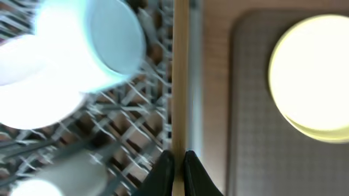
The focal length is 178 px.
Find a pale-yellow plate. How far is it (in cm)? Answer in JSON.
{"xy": [310, 76], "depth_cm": 27.3}
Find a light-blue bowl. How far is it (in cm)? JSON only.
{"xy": [109, 37], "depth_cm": 17.6}
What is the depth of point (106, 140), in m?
0.273
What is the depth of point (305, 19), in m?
0.280
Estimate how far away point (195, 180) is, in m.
0.063
